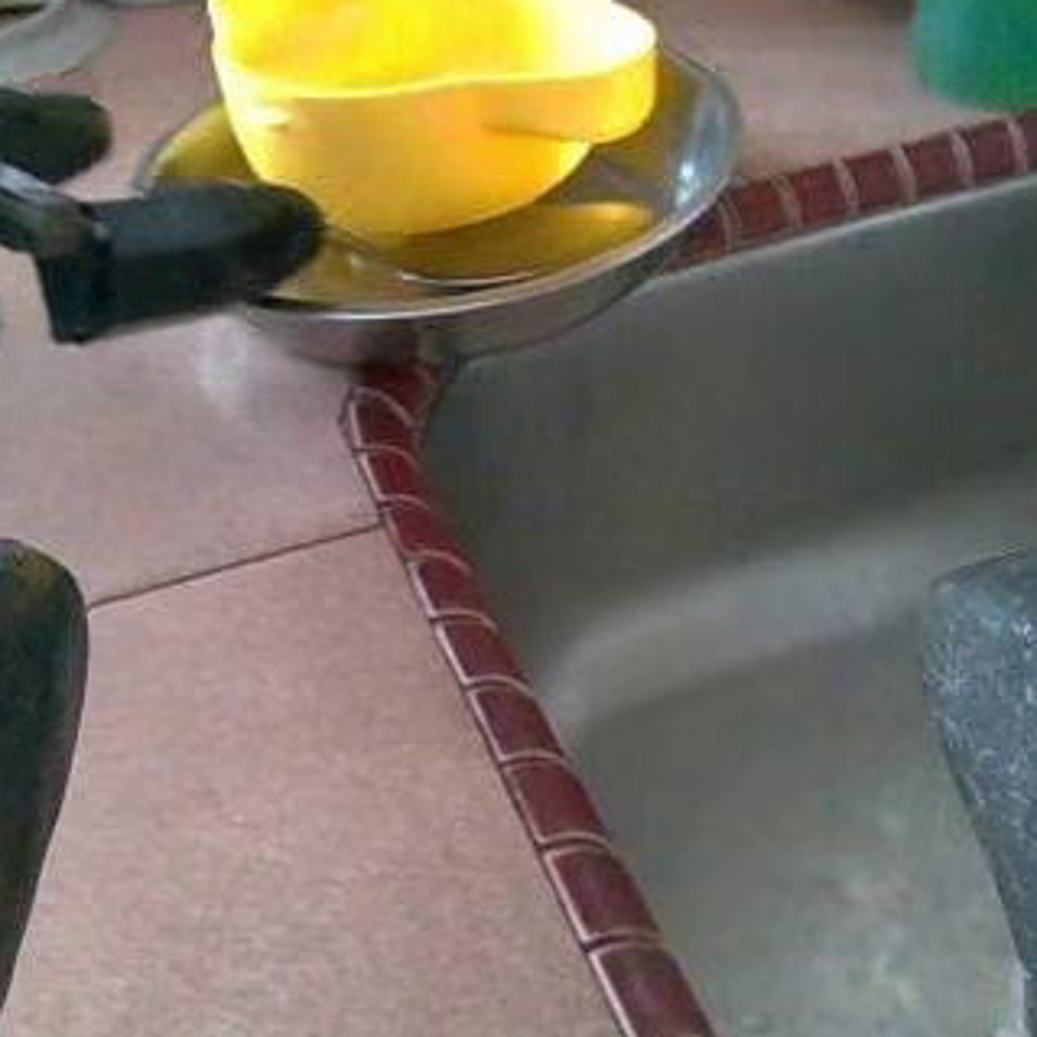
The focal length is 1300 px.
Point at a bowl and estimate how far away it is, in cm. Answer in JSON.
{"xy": [443, 37], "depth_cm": 38.2}
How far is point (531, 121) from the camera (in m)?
0.316
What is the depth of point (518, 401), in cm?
36.3
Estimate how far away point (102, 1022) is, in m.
0.207
